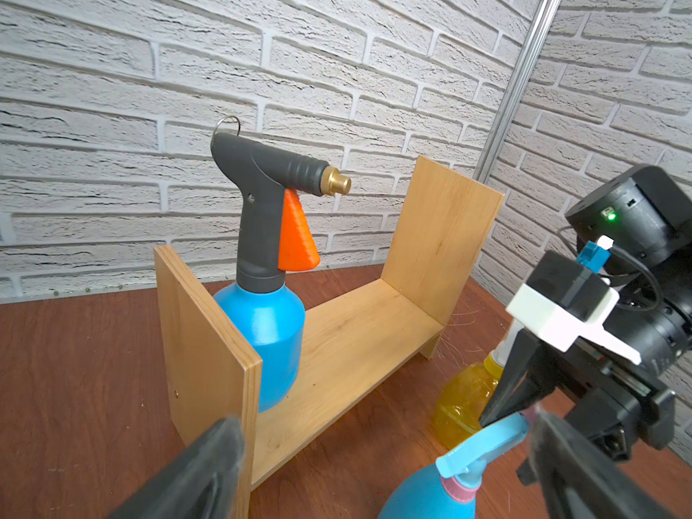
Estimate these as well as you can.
**Suppose you list the objects from nearest to farthest relative to the camera. Is the yellow bottle near (468, 390) listed later than the pump sprayer near (268, 171)?**
yes

**With equal real widths, which would appear narrower in the image: the yellow bottle near (468, 390) or the pump sprayer near (268, 171)?**
the yellow bottle

**Suppose the image is rotated so its right edge becomes the top edge. Would the yellow bottle near (468, 390) be below or above the pump sprayer near (268, 171)?**
above

**If the camera rolled a full turn around its lens axis, which side of the image would the yellow bottle near (468, 390) be on, left or right?**
right

